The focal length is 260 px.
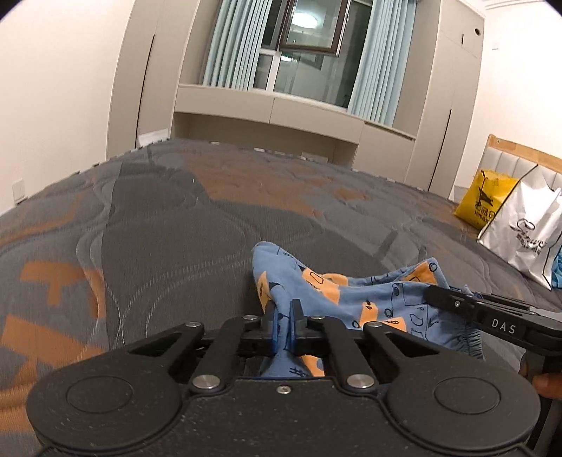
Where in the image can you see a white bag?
(523, 229)

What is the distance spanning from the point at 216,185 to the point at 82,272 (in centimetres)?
42.5

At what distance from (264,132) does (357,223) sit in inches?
69.03

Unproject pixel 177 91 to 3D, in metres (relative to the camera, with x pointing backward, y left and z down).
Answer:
(-1.515, 0.769, -1.061)

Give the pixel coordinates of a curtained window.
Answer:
(302, 46)

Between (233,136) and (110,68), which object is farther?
(233,136)

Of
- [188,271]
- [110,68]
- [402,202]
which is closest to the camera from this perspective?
[188,271]

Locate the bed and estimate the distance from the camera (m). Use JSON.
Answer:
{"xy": [169, 225], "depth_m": 0.379}

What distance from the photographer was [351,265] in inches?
15.47

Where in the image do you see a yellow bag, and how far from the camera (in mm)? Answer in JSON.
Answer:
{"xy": [481, 200], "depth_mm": 829}

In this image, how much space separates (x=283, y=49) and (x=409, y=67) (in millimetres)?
1198

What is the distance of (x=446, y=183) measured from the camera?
2.014 m

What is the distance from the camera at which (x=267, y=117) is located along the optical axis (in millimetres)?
1681

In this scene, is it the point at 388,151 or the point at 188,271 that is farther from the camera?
the point at 388,151

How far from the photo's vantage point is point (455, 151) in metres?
1.889

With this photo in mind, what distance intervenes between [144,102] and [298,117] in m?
1.137

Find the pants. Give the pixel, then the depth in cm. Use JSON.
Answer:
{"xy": [383, 299], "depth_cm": 21.6}

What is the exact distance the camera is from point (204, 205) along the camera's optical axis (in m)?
0.482

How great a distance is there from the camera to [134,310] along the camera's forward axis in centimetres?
21.4

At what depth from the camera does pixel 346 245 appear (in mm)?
456

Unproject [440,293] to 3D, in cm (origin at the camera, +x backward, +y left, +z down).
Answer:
(-19.5, -13.2, 4.3)

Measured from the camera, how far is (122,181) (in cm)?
50.6
